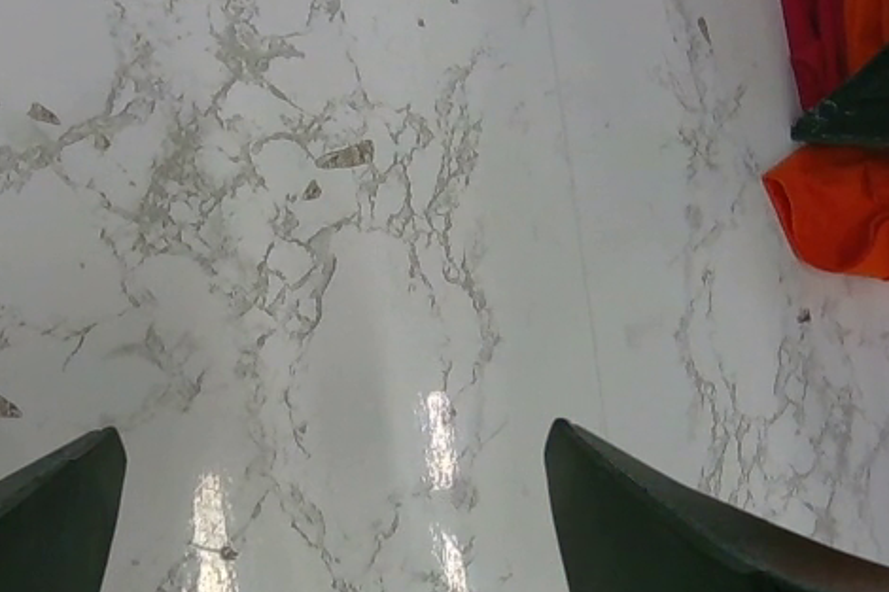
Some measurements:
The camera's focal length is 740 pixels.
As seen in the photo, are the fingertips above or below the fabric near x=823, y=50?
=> Below
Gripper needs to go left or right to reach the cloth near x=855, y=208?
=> Right
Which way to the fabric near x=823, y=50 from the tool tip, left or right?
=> Right
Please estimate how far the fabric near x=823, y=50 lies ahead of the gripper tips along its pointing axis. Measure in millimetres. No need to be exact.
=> 308 mm
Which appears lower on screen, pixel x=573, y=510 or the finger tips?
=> Pixel x=573, y=510
